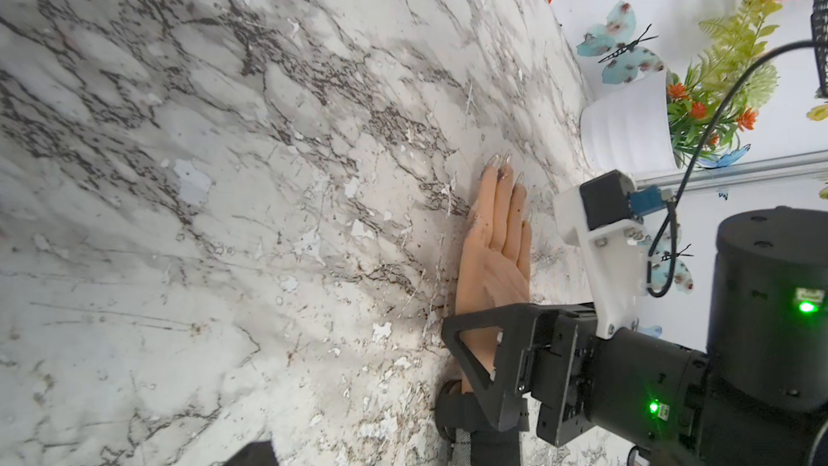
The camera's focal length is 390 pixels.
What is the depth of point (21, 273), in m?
0.13
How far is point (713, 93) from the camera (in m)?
0.54
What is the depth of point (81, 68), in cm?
14.0
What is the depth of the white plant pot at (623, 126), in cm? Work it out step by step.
Real size ≈ 11.5 cm
Opposite edges: (580, 132), (667, 122)
Apparent size = √((667 - 580)² + (132 - 122)²) = 88 px
Distance from the camera = focal length · real size / apparent size = 390 · 11.5 / 88 = 51.0 cm
